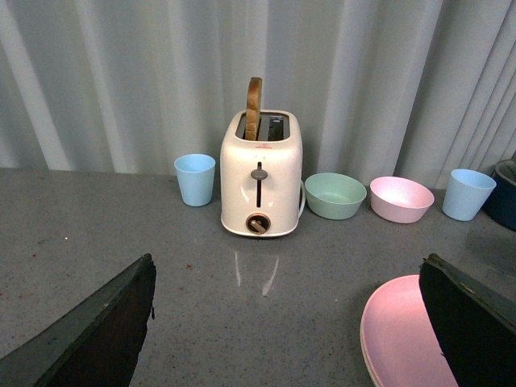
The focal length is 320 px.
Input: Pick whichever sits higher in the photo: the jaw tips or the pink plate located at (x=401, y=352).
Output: the jaw tips
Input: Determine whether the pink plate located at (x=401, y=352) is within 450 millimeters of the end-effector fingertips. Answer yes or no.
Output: yes
